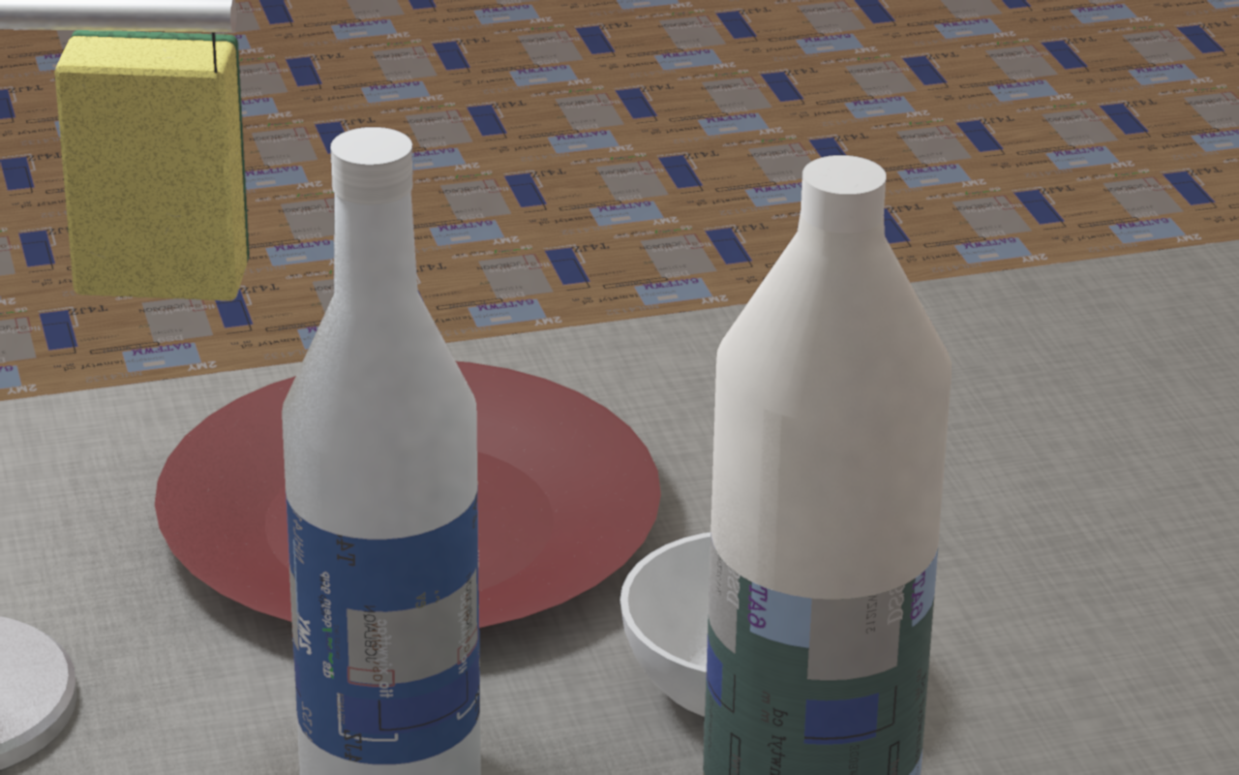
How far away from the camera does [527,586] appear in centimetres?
145.9

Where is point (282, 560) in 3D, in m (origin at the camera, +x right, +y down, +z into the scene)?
(-0.157, 0.080, 1.484)

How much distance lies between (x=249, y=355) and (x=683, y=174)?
2.018 ft

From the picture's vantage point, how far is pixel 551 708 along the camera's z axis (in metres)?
1.396

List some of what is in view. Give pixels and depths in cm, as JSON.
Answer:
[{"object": "bottle", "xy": [381, 501], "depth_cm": 123.0}]

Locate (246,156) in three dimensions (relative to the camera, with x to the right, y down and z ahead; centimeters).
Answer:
(-42.9, -26.5, 367.4)

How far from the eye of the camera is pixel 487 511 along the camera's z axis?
1.522 m

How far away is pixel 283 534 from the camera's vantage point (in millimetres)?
1503

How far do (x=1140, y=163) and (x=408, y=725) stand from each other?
2528 mm

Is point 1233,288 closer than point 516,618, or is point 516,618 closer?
point 516,618

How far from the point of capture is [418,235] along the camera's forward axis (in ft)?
11.536

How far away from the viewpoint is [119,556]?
149.2cm

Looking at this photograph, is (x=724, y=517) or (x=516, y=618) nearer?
(x=724, y=517)

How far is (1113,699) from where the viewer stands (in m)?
1.407

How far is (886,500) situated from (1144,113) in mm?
2695

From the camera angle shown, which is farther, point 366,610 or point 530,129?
point 530,129

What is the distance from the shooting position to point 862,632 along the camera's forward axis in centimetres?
121.0

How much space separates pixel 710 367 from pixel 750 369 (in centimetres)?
47.4
